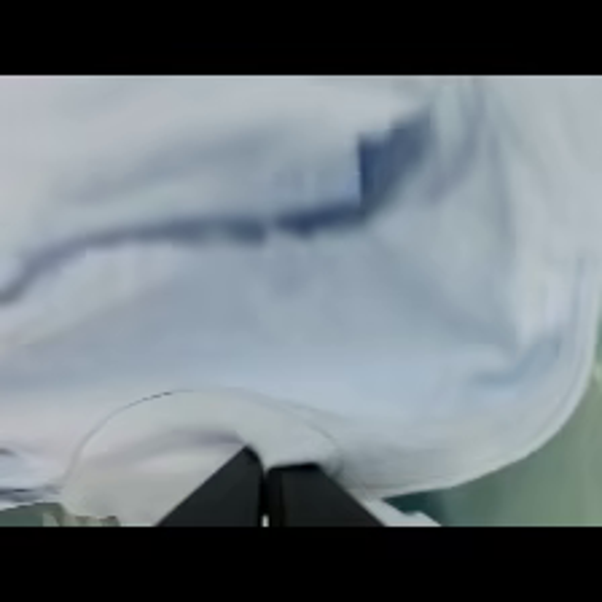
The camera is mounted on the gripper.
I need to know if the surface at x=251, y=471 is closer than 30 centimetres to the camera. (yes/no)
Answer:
Yes
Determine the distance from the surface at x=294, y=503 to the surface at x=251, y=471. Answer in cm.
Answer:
2.1 centimetres
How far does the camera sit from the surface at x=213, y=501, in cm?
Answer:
14.3 centimetres
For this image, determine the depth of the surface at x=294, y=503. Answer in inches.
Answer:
5.7 inches
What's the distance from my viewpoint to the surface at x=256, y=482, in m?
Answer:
0.159 metres
